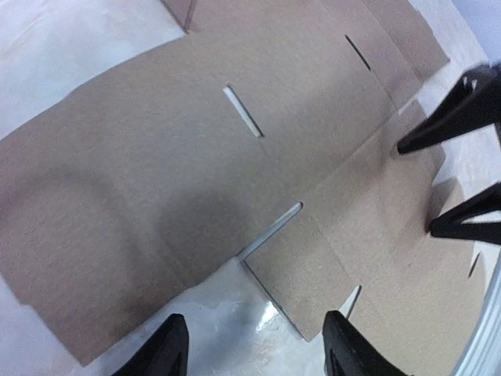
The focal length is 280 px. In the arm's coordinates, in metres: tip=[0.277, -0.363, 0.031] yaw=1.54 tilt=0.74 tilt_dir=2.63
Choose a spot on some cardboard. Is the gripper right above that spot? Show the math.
Cardboard: pixel (139, 182)
Spot straight below the gripper: (236, 312)
Gap right in the image ~ -0.041 m
Gap up in the image ~ 0.056 m
Image right, in the arm's axes = (cos(yaw), sin(yaw)) = (cos(1.54), sin(1.54)) = (0.031, 1.000)
Image up, in the arm's axes = (-sin(yaw), cos(yaw)) = (-1.000, 0.031)
Move = gap right * image right + gap up * image up = -0.041 * (0.031, 1.000) + 0.056 * (-1.000, 0.031) = (-0.057, -0.039) m
Goal = tip + move = (0.277, -0.363) + (-0.057, -0.039) = (0.220, -0.402) m
Distance to move = sqrt((-0.057)**2 + (-0.039)**2) = 0.069 m
Lined up (within 0.02 m)? 0.069 >= 0.02, so no
